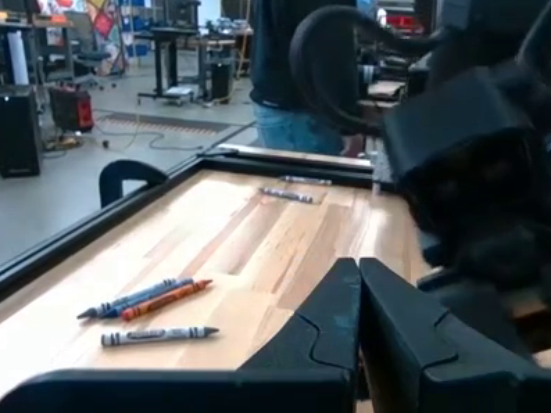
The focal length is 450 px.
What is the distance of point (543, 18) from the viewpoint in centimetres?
17.5

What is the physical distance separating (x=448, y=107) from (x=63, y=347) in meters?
0.348

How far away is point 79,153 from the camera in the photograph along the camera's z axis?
4181 millimetres

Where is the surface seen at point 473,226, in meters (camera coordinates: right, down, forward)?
(0.079, 0.008, 0.171)

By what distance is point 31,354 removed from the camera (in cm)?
36.4

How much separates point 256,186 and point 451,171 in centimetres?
60.3

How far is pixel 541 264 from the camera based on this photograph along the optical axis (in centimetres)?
15.7

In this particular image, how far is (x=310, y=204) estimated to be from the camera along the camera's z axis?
68.3 centimetres

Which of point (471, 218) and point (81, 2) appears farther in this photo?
point (81, 2)

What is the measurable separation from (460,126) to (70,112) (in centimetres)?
495.5

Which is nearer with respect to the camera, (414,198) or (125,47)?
(414,198)

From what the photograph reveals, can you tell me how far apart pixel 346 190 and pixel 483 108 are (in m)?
0.605

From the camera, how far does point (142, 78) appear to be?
571.3 centimetres

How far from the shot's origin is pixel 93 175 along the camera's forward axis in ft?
11.849

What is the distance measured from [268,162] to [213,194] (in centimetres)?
16.8

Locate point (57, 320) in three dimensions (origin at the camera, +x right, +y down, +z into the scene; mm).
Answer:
(-185, 98, 404)

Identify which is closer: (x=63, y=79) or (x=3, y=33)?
(x=3, y=33)

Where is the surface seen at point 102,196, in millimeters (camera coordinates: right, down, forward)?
(-262, -16, 713)

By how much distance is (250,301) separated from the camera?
0.437m

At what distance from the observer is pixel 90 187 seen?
334.1 centimetres

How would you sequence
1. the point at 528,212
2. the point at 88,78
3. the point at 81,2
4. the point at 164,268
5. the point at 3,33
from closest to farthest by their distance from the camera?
1. the point at 528,212
2. the point at 164,268
3. the point at 3,33
4. the point at 81,2
5. the point at 88,78

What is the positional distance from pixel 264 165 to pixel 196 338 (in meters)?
0.470

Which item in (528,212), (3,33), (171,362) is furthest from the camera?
(3,33)
